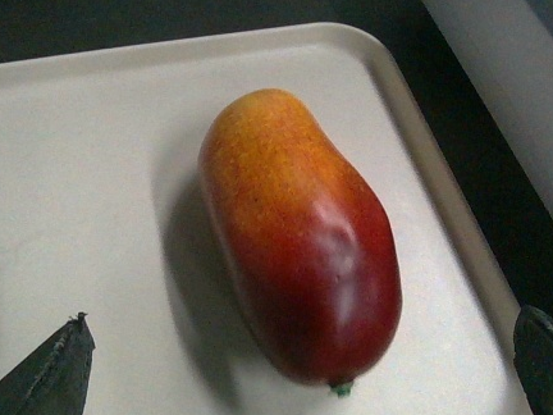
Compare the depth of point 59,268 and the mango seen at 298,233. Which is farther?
point 59,268
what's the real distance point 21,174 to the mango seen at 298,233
144 mm
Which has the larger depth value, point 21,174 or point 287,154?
point 21,174
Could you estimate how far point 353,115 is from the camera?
261 mm
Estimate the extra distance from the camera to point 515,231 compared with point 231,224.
62 mm
